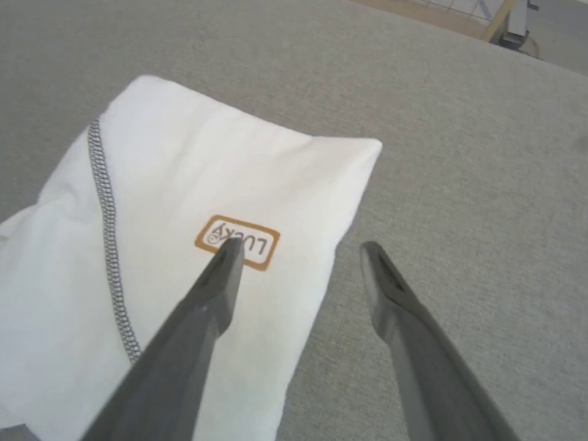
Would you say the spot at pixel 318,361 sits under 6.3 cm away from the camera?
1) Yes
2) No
2) No
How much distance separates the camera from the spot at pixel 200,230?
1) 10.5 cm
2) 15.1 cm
2) 15.1 cm
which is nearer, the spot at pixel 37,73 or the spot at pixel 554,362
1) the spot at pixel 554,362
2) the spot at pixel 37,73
1) the spot at pixel 554,362
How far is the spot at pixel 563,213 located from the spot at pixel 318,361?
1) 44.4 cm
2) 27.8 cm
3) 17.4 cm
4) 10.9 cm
3) 17.4 cm
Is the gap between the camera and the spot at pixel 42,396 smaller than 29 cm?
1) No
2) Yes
2) Yes
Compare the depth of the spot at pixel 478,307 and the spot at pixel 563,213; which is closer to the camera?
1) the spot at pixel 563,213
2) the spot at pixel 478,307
2) the spot at pixel 478,307
